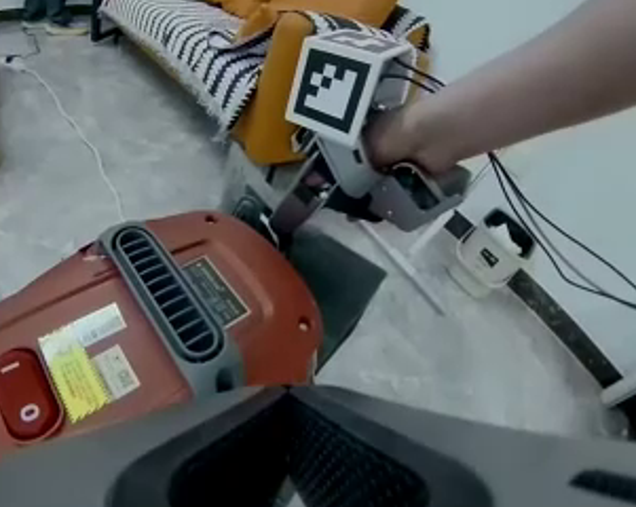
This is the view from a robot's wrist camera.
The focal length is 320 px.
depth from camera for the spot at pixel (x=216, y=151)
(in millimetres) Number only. 1103
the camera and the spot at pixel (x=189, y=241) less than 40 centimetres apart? Yes.
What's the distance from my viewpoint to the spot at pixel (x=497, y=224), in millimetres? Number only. 1097
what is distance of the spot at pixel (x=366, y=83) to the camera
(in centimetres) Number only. 20.3
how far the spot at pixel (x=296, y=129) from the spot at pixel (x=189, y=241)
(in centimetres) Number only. 66.1
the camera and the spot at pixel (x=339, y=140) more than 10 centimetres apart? Yes.
